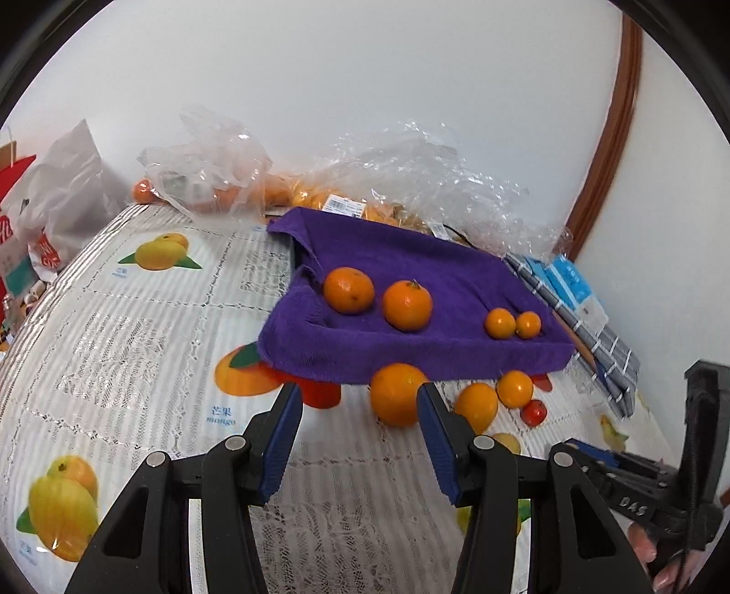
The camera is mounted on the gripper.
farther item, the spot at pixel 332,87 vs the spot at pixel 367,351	The spot at pixel 332,87
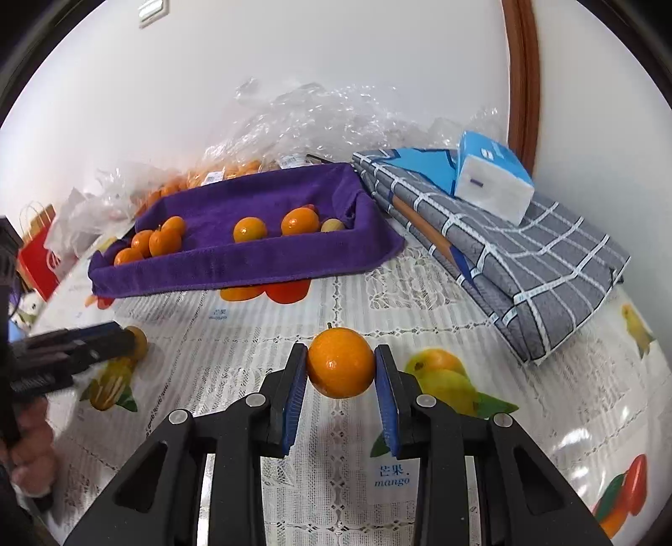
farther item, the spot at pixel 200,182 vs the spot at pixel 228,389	The spot at pixel 200,182
